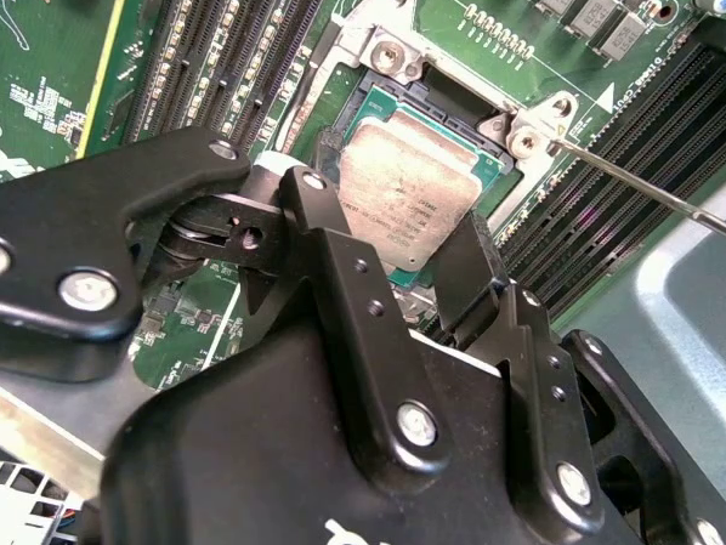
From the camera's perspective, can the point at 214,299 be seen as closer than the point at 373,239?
No

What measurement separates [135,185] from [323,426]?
2.09 inches

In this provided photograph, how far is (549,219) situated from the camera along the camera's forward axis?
0.159m

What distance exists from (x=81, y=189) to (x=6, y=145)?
93mm

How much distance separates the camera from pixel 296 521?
55 mm

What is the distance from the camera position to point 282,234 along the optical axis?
4.45 inches

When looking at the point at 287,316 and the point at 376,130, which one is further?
the point at 376,130

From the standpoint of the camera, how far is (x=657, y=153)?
14.6 cm

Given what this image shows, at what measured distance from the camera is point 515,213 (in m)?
0.159

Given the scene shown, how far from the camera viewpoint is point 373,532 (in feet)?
0.191

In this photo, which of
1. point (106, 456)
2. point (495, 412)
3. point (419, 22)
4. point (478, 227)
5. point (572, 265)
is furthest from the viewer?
point (572, 265)

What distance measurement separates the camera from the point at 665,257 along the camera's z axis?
167 mm

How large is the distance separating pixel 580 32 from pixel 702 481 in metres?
0.107

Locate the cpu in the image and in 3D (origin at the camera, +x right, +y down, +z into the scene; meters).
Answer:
(410, 192), at (0.014, -0.024, 0.144)

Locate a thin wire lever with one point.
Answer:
[658,197]

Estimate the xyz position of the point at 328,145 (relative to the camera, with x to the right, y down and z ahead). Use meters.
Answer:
(-0.010, -0.035, 0.134)

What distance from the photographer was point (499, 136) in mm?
141

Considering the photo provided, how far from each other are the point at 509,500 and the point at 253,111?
0.379 ft

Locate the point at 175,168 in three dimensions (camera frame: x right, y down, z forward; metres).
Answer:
(-0.036, -0.020, 0.093)
